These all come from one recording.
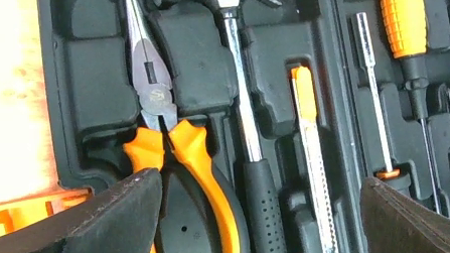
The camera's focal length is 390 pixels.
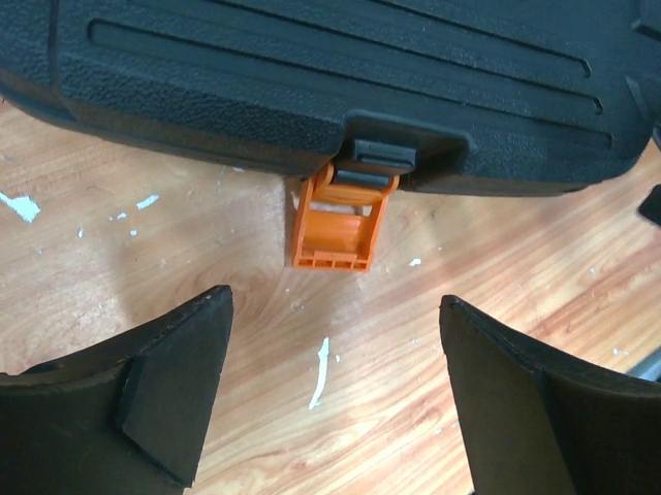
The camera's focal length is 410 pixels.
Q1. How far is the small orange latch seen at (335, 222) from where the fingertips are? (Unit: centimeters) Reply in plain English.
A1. The small orange latch seen at (335, 222) lies roughly 4.4 centimetres from the fingertips.

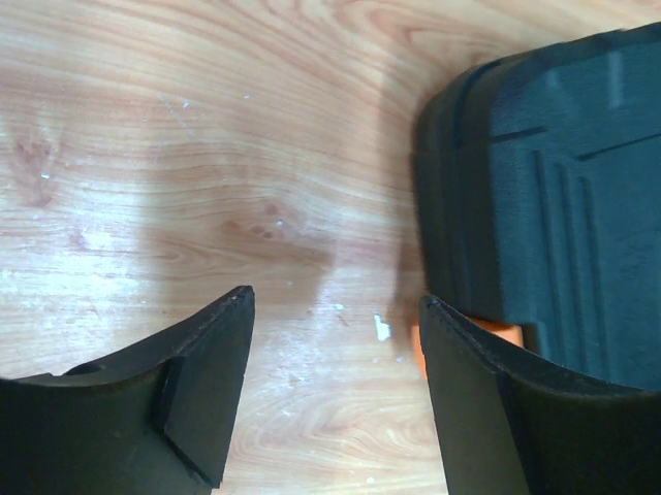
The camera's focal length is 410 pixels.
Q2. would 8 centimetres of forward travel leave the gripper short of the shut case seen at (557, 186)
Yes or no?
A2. no

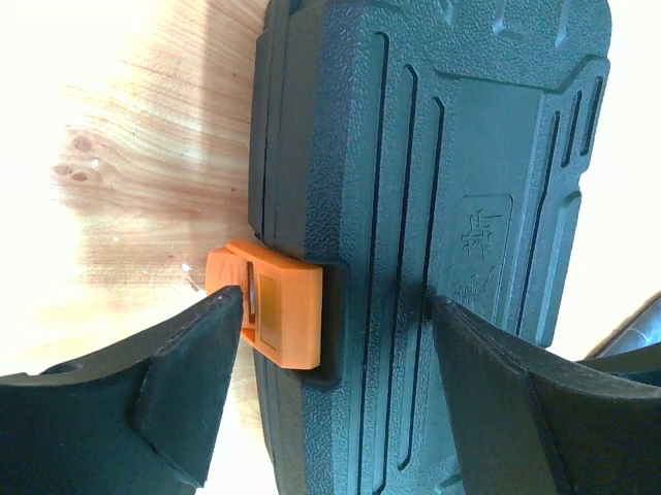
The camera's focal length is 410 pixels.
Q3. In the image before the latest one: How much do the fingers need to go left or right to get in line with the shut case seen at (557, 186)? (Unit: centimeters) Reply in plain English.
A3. The arm's lateral step to align the jaws with the shut case seen at (557, 186) is 8.6 centimetres right.

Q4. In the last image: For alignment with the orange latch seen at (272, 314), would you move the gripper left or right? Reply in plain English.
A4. Relative to my fingers, the orange latch seen at (272, 314) is on my left.

